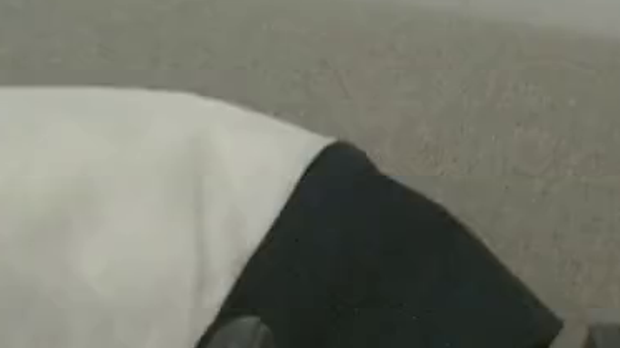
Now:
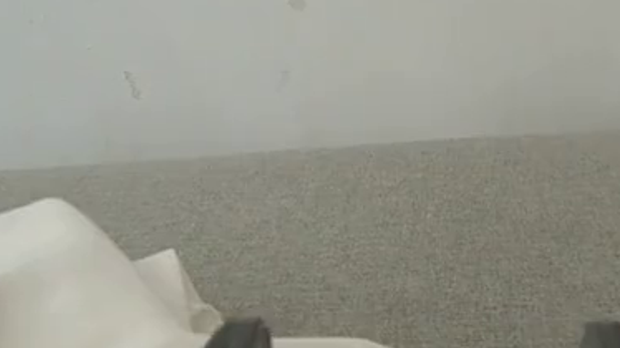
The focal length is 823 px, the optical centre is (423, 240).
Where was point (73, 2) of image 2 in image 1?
out of view
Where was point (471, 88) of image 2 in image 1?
out of view
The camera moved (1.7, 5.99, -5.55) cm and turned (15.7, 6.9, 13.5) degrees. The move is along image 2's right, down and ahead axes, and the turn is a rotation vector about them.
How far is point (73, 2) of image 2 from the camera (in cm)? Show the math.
Same point in image 1: out of view, so can't triangulate
Depth by eye ≈ 52.4 cm
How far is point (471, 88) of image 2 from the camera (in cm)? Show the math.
Same point in image 1: out of view, so can't triangulate
Depth by eye ≈ 54.2 cm
